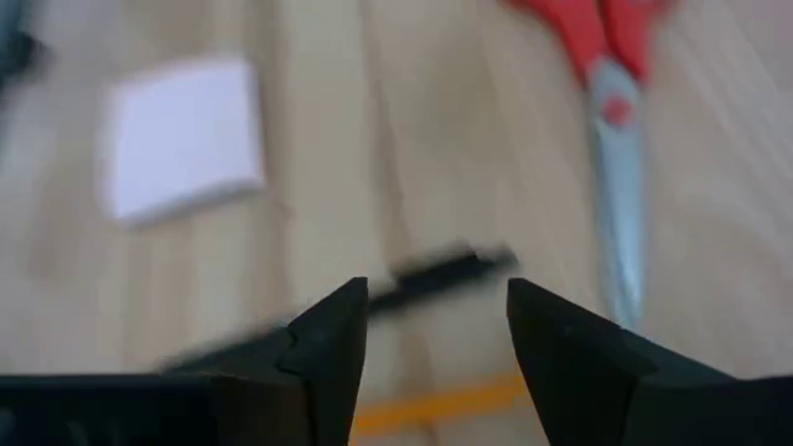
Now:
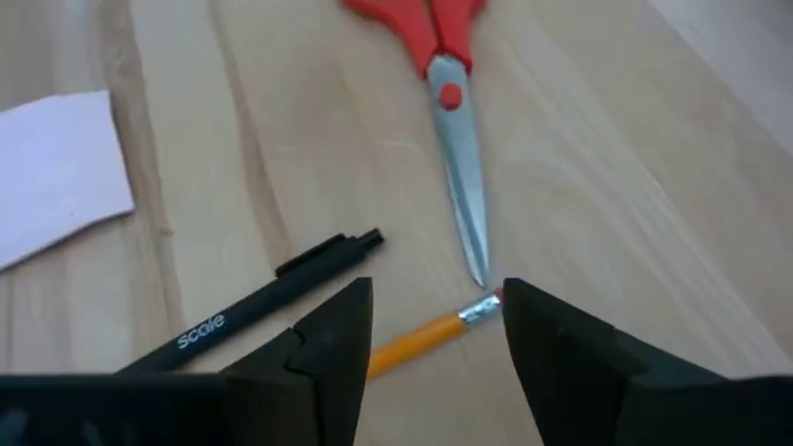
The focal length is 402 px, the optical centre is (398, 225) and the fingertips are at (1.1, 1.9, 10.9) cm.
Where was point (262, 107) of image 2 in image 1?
[398, 97]
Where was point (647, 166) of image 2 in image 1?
out of view
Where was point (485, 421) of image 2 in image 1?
out of view
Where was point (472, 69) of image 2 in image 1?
[646, 84]
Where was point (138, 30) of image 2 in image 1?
[289, 13]
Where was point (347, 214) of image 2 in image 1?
[476, 224]
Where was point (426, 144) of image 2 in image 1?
[576, 159]
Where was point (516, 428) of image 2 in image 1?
out of view
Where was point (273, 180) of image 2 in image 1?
[401, 177]
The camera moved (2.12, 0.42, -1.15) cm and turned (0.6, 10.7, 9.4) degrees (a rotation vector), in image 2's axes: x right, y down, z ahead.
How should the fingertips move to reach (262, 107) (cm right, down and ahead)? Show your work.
In image 1: (398, 97)
Lens distortion: small
Corrected for the turn = (398, 97) rotated by (-0.6, -10.7, -9.4) degrees = (301, 107)
Shift in x = 301 - 262 = 39 px
Pixels from centre = 301 - 398 = -97 px
Depth = (focal length * move right - pixels from centre * move ahead) / shift = (402 * 2.12 - (-97) * (-1.15)) / 39 = (852.24 - 111.55) / 39 = 740.69 / 39 = 19.0 cm
Right of the camera = (x - centre x) * depth / focal length = (262 - 398) * 19.0 / 402 = -6.4 cm
Down from the camera = (y - centre y) * depth / focal length = (107 - 225) * 19.0 / 402 = -5.6 cm
From the fingertips = (right, down, depth) - fingertips = (-6.4, -5.6, 19.0) - (1.1, 1.9, 10.9) = (-7.5, -7.5, 8.1) cm
Would the fingertips close on that exact spot? no
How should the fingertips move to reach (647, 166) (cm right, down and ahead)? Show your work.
In image 1: out of view, so can't triangulate
Estimated depth ~ 15.2 cm
Right of the camera = (x - centre x) * depth / focal length = (647 - 398) * 15.2 / 402 = 9.4 cm
Down from the camera = (y - centre y) * depth / focal length = (166 - 225) * 15.2 / 402 = -2.2 cm
From the fingertips = (right, down, depth) - fingertips = (9.4, -2.2, 15.2) - (1.1, 1.9, 10.9) = (8.3, -4.1, 4.3) cm
Would the fingertips close on that exact spot? no
